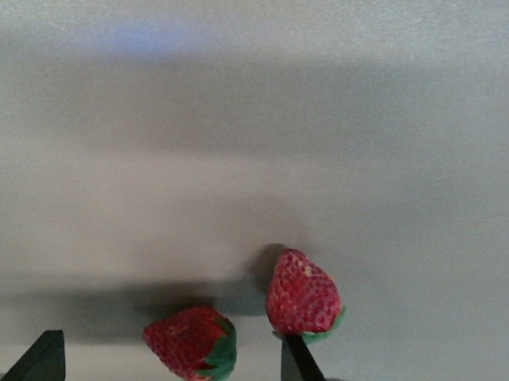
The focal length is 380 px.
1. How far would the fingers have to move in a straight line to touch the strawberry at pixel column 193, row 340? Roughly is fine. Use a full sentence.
Measured at the fingertips, my distance to the strawberry at pixel column 193, row 340 is 19 mm.
